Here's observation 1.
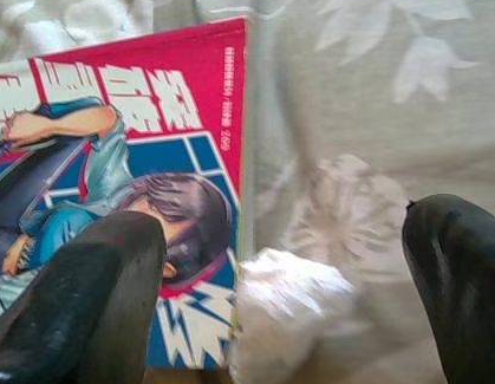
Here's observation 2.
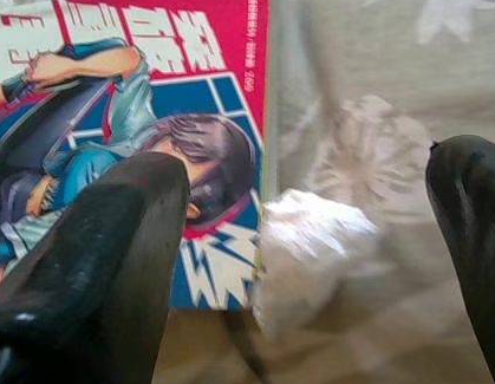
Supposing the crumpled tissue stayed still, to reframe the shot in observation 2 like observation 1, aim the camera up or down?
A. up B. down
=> A
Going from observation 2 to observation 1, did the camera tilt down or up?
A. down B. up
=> B
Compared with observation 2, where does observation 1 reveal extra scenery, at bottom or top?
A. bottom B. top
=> B
